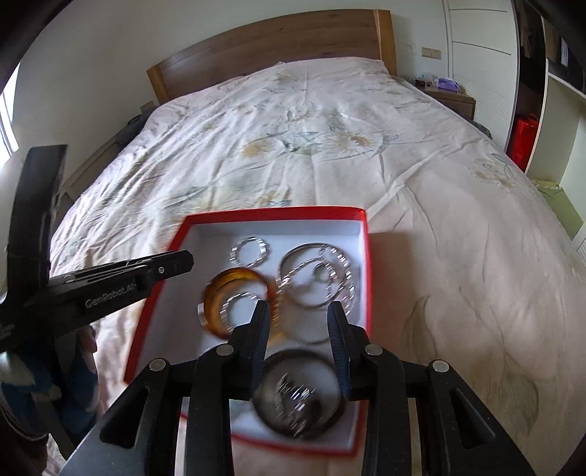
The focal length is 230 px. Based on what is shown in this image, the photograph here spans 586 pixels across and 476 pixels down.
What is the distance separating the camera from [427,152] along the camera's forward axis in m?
0.301

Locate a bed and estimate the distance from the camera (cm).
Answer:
(420, 190), 24.3 cm

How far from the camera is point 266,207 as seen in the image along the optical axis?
0.281 metres

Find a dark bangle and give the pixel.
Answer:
[293,357]

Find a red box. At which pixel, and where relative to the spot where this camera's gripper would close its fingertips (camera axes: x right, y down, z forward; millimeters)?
(364, 257), offset (53, -30, 50)

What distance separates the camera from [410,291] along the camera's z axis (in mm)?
176

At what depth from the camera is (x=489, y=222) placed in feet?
0.621

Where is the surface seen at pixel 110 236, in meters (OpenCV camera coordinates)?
(-0.364, -0.026, 0.325)

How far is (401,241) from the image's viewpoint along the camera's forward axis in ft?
0.680

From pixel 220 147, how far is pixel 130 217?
0.833 feet

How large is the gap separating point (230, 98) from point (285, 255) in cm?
97.8

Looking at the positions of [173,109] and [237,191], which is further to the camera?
[173,109]

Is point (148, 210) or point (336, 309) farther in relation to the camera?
point (148, 210)

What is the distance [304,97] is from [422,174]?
60.5 centimetres

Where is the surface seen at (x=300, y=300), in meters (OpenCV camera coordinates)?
(0.001, 0.045, 0.199)

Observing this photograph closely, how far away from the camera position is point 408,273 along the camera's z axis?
18.6 cm

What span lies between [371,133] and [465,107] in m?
1.363

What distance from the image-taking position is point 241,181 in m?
0.339

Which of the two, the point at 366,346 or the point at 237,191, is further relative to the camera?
the point at 237,191

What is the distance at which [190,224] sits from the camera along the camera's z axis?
0.816 feet

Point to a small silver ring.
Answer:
(249, 253)
